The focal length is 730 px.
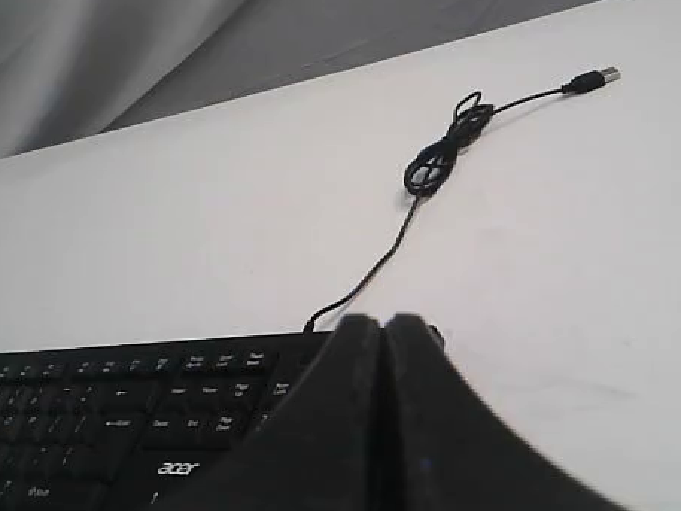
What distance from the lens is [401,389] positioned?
0.091 meters

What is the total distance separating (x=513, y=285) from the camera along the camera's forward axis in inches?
14.98

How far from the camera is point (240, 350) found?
0.403 metres

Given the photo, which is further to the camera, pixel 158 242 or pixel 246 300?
pixel 158 242

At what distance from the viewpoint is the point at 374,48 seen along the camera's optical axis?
3.608 ft

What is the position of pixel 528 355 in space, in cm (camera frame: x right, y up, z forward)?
(8.7, -4.6, 34.0)

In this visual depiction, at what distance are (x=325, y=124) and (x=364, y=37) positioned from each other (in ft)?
1.723

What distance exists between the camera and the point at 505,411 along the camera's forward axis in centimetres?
32.1

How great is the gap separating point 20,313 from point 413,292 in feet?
1.033

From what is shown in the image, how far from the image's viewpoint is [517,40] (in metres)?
0.604

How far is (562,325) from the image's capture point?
346 mm

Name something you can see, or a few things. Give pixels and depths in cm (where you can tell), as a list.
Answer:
- keyboard (73, 423): 40.9 cm
- cable (438, 155)

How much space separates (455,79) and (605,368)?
336 mm

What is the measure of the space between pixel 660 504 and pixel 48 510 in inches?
10.72

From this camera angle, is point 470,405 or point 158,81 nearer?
point 470,405

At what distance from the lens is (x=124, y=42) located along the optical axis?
1.166 m

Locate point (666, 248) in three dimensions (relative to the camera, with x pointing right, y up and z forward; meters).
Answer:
(0.160, 0.004, 0.357)

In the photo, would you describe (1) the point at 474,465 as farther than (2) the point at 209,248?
No
